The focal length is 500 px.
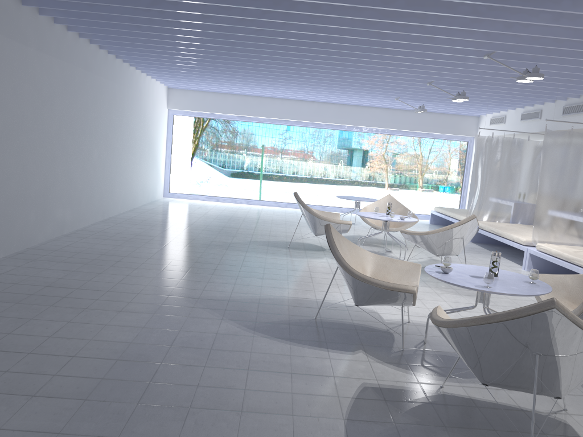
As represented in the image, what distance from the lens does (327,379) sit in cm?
288

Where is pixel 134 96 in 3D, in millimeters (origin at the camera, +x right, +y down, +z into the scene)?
(-2730, -2118, 8757)

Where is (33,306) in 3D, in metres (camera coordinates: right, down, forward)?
(-1.87, 0.64, 3.65)

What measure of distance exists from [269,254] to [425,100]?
512 centimetres

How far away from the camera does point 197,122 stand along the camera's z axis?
13.0m

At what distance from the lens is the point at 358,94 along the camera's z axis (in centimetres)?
954

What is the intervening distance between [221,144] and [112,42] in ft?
21.4

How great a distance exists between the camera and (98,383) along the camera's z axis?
2.60 m

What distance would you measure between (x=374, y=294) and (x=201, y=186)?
10.3 m

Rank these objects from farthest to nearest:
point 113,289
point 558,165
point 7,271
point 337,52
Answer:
1. point 558,165
2. point 337,52
3. point 7,271
4. point 113,289

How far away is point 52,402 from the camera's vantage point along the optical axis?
2.38 m

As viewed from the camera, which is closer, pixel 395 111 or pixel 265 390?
pixel 265 390

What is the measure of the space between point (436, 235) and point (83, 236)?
429cm

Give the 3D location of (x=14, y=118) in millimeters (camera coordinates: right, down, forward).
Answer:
(-2721, -987, 4959)

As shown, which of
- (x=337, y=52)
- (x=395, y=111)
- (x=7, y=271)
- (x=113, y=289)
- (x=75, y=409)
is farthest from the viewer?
(x=395, y=111)

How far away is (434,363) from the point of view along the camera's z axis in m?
3.26

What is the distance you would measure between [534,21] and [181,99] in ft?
27.9

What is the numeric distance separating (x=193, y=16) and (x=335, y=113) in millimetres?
6669

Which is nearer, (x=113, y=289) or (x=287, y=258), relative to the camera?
(x=113, y=289)

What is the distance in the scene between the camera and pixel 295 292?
4.63 m

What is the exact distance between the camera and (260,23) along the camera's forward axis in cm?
497

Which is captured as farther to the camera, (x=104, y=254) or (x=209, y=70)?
(x=209, y=70)

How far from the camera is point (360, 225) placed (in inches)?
387
